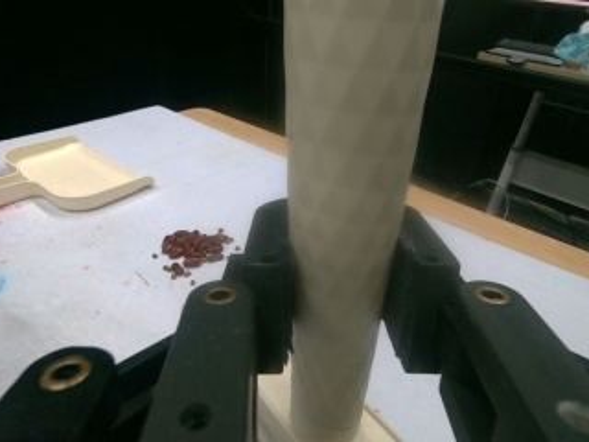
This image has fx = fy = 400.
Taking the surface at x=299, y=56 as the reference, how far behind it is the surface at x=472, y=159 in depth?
1.638 m

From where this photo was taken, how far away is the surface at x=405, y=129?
0.068 m

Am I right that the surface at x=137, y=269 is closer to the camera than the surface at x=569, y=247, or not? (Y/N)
Y

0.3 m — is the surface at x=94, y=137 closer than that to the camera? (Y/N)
N

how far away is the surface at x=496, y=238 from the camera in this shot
0.470 m

